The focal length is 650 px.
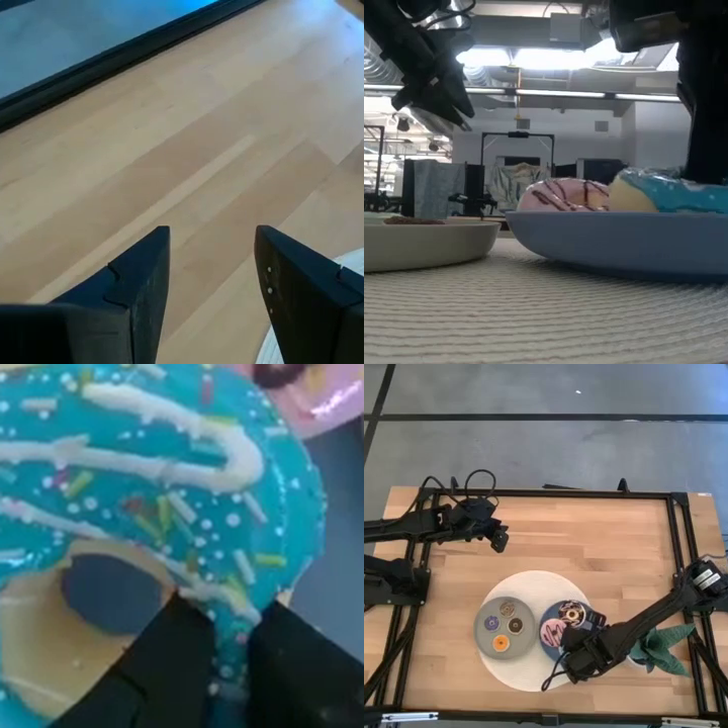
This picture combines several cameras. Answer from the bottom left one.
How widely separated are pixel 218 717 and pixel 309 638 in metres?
0.019

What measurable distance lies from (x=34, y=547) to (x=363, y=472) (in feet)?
0.254

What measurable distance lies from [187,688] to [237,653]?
0.075 ft

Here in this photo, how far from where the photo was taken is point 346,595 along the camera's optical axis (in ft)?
0.466

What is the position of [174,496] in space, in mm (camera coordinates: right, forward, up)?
(-1, 86, 7)

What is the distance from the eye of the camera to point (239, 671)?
0.092 m

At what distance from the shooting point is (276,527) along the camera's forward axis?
88 mm

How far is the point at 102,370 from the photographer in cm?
8.2

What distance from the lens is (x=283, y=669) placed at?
78 mm

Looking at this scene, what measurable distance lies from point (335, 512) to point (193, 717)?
0.083m

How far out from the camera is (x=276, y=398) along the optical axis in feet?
0.342

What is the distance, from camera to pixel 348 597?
0.142 metres

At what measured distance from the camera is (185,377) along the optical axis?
84mm

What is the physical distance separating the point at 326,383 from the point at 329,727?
0.193 ft

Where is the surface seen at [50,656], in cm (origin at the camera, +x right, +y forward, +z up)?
(-2.0, 9.9, -1.7)

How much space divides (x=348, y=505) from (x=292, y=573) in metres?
0.053

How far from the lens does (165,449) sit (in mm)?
83

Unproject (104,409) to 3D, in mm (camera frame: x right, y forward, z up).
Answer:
(-10, 81, 17)
